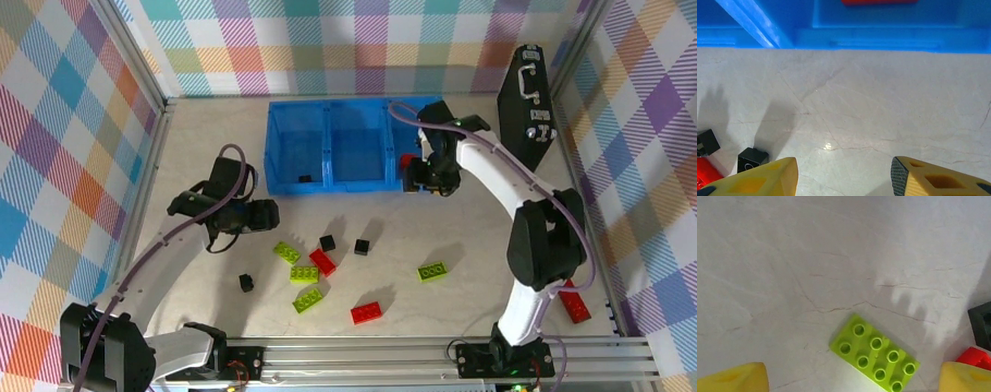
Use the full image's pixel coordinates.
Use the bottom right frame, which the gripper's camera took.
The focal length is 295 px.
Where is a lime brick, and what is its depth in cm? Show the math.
Location: (874, 355)
Edge pixels: (840, 329), (908, 380)
Span in pixels = √((908 − 840)² + (380 − 329)²) = 85 px
Actual span ≈ 6.5 cm
Distance = focal length × actual span / span in pixels = 295 × 6.5 / 85 = 22.6 cm
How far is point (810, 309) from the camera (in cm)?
21.4
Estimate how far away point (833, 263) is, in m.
0.217
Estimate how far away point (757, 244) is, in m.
0.206
